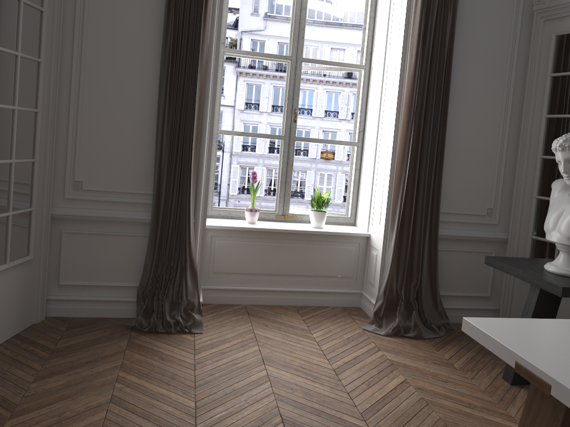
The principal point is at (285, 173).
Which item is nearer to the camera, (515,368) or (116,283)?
(515,368)

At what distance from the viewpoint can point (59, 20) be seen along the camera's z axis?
3.43 meters

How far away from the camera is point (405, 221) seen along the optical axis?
4.01 metres

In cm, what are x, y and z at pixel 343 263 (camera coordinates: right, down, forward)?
(53, 82, 446)

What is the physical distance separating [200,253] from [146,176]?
0.72m

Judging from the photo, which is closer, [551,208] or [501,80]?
[551,208]

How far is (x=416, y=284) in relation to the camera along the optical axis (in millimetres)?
3996

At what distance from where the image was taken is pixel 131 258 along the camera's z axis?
12.3 ft

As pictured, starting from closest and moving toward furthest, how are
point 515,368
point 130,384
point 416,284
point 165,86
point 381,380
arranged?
point 515,368
point 130,384
point 381,380
point 165,86
point 416,284

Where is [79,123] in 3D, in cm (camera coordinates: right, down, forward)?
(-151, -37, 361)

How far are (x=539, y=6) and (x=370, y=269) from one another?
2637 mm

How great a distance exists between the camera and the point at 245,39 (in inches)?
287

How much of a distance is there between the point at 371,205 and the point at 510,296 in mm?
1397

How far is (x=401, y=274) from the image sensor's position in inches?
158

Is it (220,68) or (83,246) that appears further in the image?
(220,68)

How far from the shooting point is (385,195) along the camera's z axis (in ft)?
13.6

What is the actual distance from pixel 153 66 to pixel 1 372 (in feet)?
7.28

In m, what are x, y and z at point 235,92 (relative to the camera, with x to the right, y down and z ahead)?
(-0.74, -1.21, 7.31)

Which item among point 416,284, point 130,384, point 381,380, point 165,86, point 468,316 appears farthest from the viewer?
point 468,316

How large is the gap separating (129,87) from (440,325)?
3104 mm

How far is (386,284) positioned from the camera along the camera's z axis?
3983 mm

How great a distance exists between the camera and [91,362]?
3.00 m

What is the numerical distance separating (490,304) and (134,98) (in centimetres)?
349
